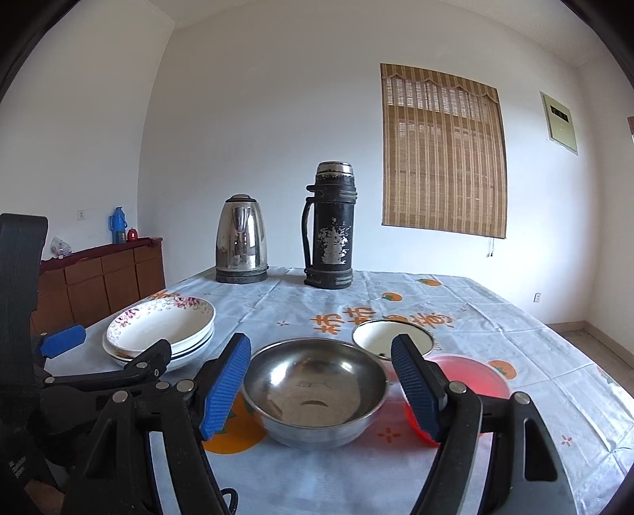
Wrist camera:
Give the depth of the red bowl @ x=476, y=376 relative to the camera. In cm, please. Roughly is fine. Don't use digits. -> Twenty centimetres.
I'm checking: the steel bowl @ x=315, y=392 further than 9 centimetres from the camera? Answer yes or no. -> Yes.
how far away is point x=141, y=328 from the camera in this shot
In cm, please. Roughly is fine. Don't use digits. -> Thirty centimetres.
